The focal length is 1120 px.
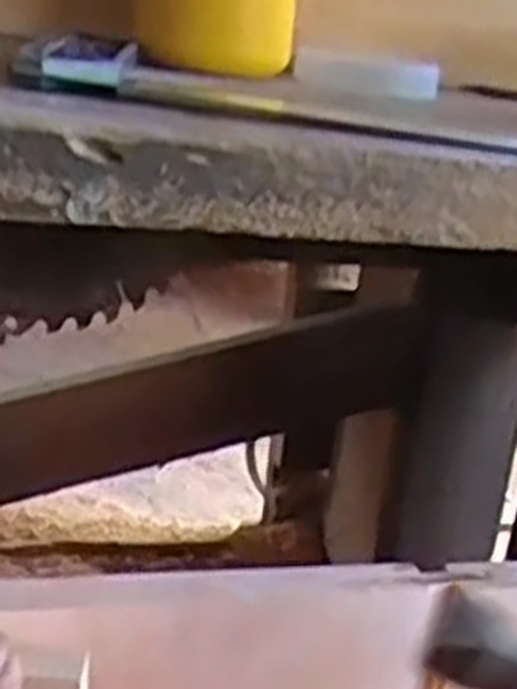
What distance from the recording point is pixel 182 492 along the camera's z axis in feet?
7.103

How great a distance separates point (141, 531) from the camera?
1.740 m

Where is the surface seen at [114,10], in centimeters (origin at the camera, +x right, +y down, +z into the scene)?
(-8.9, -20.3, 75.1)

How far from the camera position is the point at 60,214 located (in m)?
0.449

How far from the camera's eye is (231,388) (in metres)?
1.247

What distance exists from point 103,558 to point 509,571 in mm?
1228

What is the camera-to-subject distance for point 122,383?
108.0cm

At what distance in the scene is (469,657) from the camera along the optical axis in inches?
12.66

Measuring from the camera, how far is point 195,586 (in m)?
0.368

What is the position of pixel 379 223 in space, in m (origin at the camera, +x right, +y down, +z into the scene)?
(0.051, -0.049, 0.483)

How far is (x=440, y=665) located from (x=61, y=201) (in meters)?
0.232

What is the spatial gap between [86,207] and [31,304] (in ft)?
1.460

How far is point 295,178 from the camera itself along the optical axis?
46.9cm

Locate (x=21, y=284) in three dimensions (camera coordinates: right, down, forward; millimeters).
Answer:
(-178, -43, 872)

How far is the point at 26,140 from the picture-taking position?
0.439 meters
